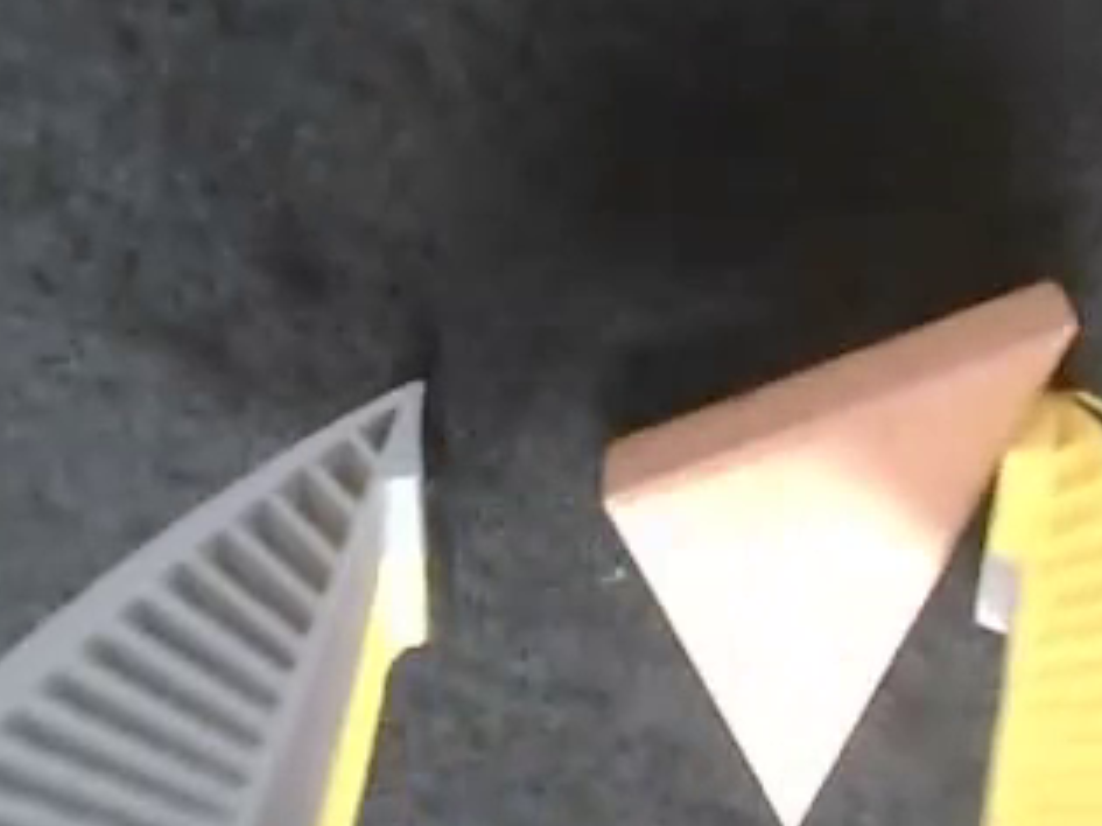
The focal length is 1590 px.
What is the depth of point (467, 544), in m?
0.130
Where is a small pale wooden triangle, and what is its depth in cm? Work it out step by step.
Location: (788, 519)
Edges: (678, 421), (944, 569)
Size in the image = sqrt((944 - 678)^2 + (569 - 421)^2) = 304 px
Physical size: about 2.2 cm
Depth = focal length * physical size / size in the image = 1590 * 2.2 / 304 = 11.5 cm
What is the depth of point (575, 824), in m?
0.141
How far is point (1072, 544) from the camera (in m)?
0.108
